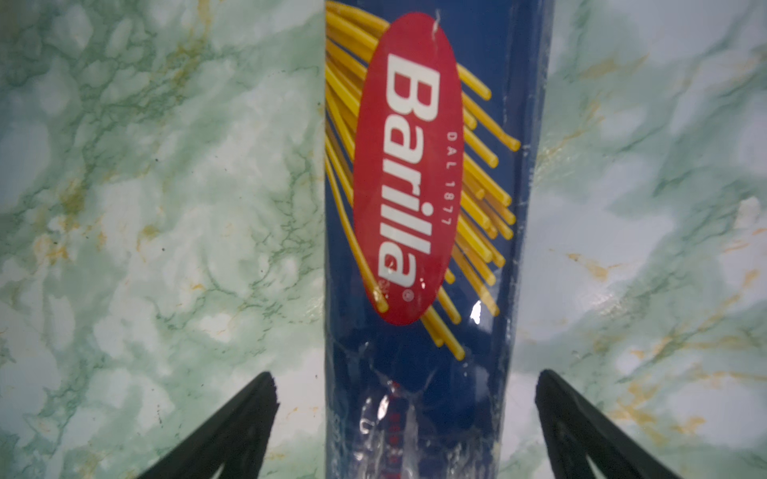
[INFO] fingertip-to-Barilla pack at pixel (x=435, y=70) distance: 9.6 cm.
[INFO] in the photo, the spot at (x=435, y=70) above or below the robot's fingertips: Above.
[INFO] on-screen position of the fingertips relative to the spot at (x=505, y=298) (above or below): Below.
